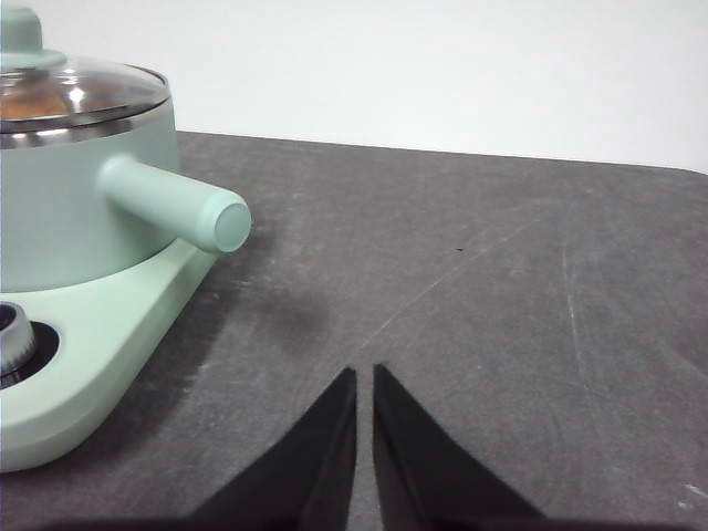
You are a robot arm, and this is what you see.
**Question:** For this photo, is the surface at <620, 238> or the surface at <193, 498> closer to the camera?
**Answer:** the surface at <193, 498>

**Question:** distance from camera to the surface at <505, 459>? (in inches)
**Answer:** 10.4 in

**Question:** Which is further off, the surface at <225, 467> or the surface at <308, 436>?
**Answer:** the surface at <225, 467>

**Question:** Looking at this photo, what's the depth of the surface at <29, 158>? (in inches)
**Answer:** 9.5 in

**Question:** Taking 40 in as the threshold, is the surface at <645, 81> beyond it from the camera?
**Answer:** no

